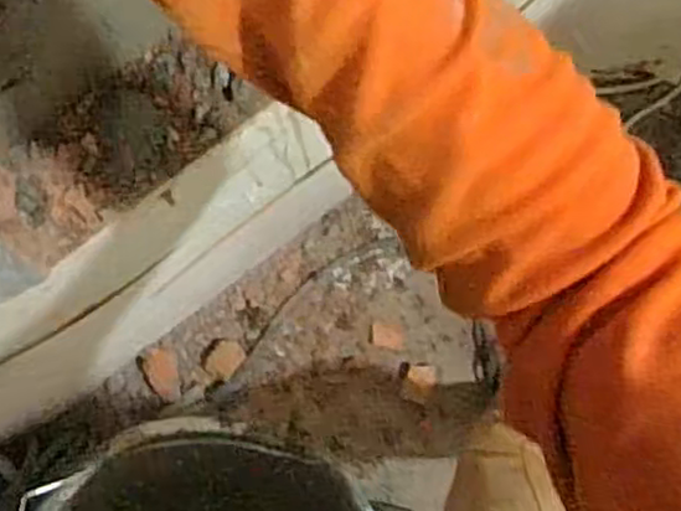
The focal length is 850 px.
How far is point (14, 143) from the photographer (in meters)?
0.628

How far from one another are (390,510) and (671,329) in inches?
51.04

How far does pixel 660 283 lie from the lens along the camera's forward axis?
0.288 metres

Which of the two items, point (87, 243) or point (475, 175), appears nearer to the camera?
point (475, 175)

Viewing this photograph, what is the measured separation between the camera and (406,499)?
1529mm

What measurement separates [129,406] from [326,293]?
1.328ft

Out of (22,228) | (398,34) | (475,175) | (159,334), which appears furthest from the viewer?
(159,334)

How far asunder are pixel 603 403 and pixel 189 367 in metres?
1.290

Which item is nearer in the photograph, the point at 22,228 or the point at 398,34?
the point at 398,34

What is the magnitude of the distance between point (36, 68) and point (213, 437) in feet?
0.990

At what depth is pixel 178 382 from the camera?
151.5 centimetres

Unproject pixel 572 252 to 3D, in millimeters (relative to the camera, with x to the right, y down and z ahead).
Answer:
(81, -1, 296)

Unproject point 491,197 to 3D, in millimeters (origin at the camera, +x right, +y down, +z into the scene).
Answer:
(51, -19, 282)

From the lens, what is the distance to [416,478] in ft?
5.168

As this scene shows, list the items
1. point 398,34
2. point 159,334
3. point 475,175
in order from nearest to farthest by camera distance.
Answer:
point 398,34
point 475,175
point 159,334

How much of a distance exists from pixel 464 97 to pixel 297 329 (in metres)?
1.305

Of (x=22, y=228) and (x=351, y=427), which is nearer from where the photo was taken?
(x=22, y=228)

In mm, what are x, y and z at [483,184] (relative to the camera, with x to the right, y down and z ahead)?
(47, -23, 279)

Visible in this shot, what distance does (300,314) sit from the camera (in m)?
1.542

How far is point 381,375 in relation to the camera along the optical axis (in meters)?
1.543

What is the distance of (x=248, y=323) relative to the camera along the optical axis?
5.014 feet

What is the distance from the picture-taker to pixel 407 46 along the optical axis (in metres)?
0.239
